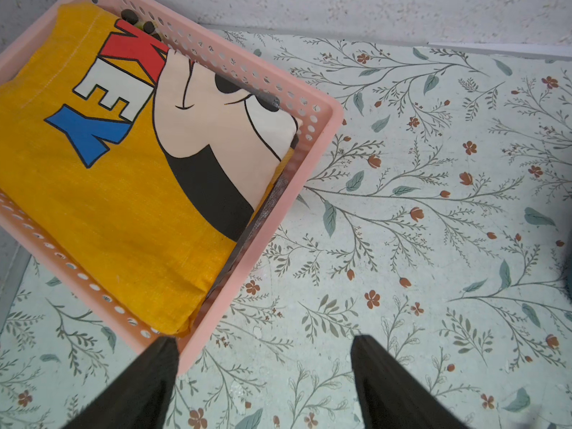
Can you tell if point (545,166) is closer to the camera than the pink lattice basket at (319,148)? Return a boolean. False
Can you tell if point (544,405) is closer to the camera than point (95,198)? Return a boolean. False
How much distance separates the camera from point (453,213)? Around 11.0 inches
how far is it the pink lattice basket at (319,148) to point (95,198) Around 7.8 inches
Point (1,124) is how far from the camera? Around 8.3 inches
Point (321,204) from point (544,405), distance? Around 10.4 inches
